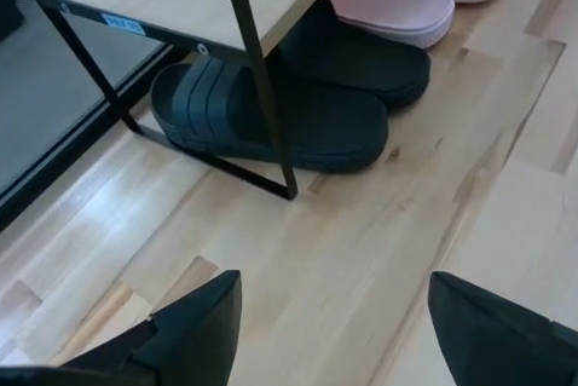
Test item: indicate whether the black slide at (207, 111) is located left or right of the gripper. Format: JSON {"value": "left"}
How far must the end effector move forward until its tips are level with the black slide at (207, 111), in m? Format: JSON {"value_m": 0.244}
